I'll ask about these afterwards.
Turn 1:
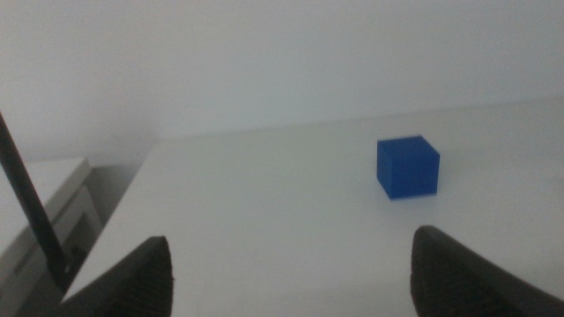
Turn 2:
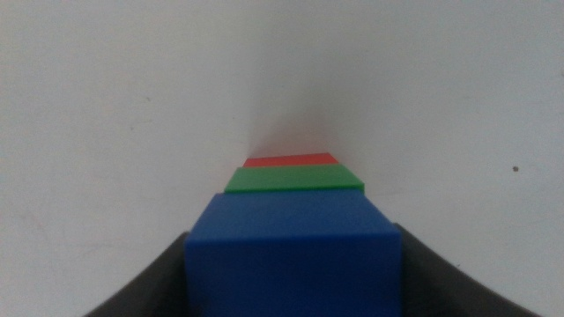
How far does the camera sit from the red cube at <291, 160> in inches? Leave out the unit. 8.7
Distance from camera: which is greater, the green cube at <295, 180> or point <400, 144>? point <400, 144>
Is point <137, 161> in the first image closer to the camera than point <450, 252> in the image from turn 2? No.
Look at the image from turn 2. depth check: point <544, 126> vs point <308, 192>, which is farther point <544, 126>
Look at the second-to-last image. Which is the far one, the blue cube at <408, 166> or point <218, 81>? point <218, 81>
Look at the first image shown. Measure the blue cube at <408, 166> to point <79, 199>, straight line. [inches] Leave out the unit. 18.6
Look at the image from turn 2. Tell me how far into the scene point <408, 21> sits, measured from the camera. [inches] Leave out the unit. 9.3
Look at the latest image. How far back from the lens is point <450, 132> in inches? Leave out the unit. 9.5
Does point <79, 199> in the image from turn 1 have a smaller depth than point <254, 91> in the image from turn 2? No.
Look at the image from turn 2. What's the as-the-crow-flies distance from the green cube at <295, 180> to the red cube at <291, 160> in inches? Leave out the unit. 2.0
